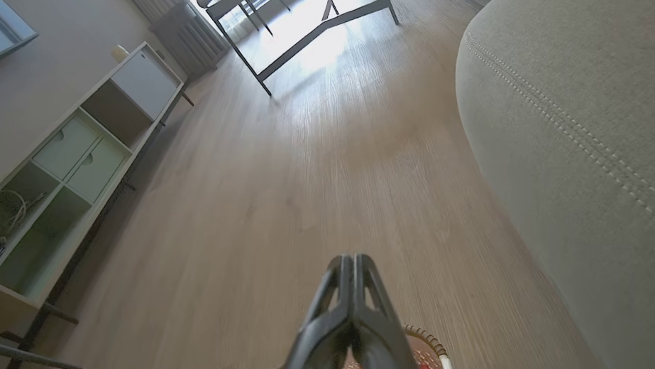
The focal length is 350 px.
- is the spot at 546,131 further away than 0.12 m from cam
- Yes
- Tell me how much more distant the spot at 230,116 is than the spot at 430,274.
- The spot at 230,116 sits deeper in the scene than the spot at 430,274, by 1.330 m.
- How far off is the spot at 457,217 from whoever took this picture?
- The spot at 457,217 appears at a camera distance of 0.646 m.
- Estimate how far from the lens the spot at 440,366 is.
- The image puts the spot at 440,366 at a depth of 0.358 m.
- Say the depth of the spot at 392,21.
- Measured from the camera, the spot at 392,21 is 1.504 m away.
